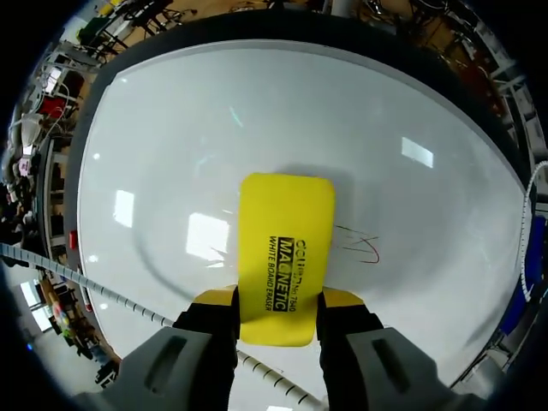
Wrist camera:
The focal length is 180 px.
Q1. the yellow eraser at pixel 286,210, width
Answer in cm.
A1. 4.5 cm.

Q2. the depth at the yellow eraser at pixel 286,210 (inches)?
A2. 3.4 in.

